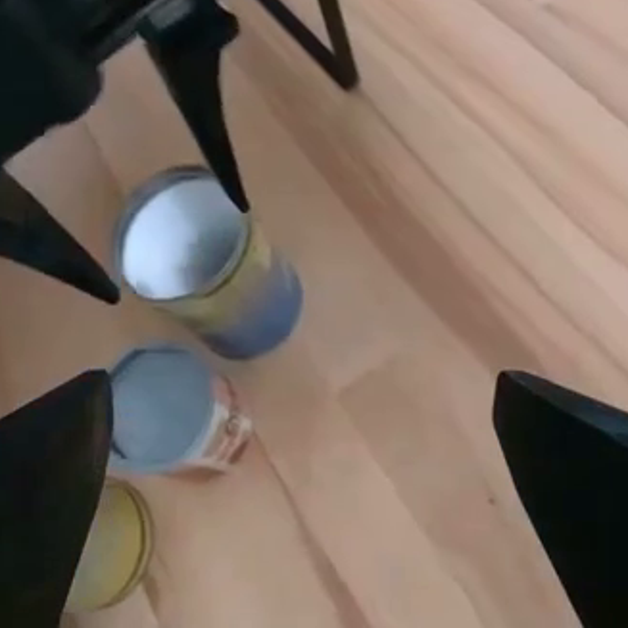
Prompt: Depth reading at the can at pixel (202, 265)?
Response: Around 278 mm.

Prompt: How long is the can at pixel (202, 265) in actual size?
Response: Around 112 mm.

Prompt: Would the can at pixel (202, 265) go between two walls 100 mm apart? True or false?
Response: True.

